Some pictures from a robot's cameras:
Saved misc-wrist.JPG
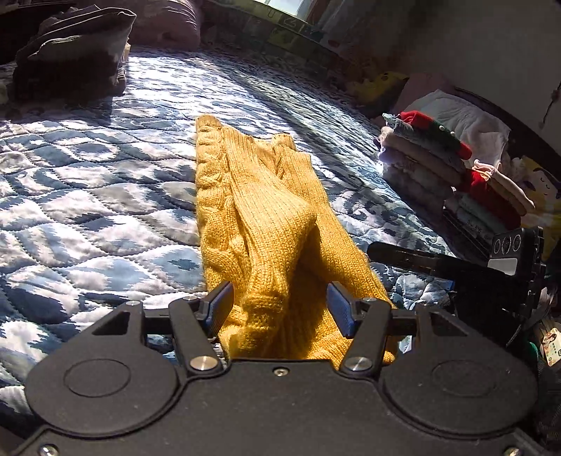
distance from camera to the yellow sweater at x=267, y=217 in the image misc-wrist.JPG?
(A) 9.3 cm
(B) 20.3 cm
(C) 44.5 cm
B
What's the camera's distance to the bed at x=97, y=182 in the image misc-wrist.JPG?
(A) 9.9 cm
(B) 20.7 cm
B
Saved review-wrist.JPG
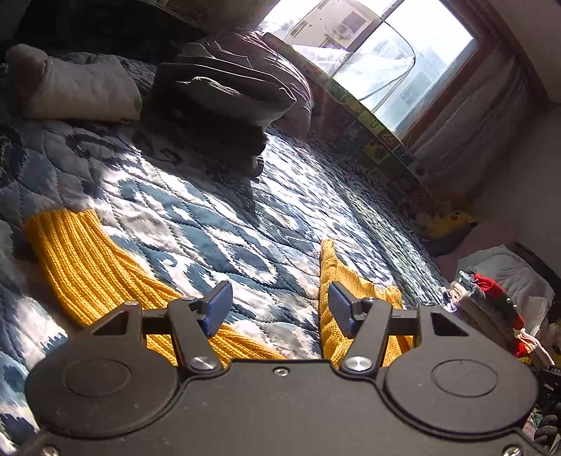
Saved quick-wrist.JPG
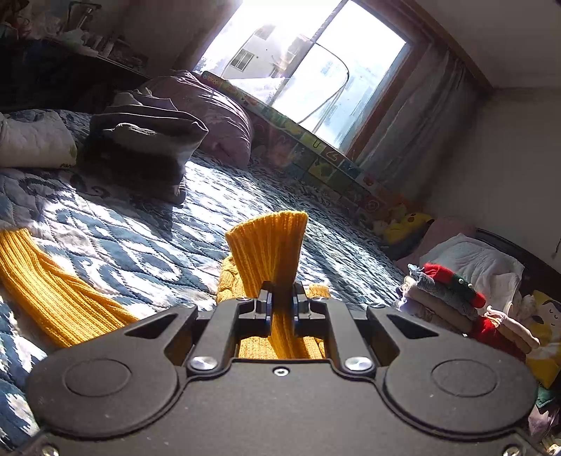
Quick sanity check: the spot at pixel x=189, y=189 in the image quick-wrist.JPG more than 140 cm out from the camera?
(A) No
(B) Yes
A
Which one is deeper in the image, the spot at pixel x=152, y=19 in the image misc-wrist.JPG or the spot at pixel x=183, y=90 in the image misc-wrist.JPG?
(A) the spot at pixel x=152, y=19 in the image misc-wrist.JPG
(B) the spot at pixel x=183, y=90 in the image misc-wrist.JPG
A
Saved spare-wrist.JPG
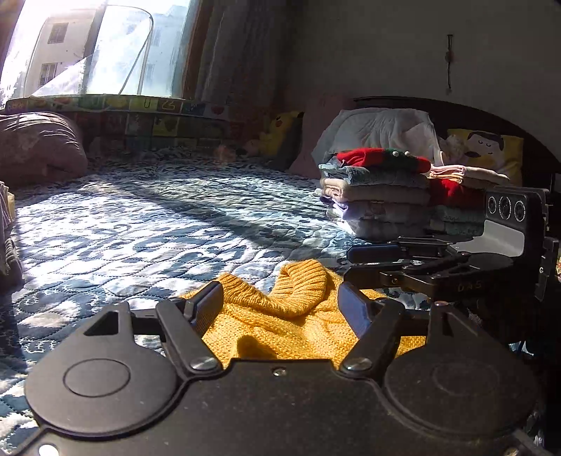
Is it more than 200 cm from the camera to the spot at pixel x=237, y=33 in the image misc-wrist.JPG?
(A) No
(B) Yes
A
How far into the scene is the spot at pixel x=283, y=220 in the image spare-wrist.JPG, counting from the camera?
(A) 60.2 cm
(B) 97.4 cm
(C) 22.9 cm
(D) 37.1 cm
A
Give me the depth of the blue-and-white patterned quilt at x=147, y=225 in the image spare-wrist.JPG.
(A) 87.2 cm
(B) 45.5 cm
B
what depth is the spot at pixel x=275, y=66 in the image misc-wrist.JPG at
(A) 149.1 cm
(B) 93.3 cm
A
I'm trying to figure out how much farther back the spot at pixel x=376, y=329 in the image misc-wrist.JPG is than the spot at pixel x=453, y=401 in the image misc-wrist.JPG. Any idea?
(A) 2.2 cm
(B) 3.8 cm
B
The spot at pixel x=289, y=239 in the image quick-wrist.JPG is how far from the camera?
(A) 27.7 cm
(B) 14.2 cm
B
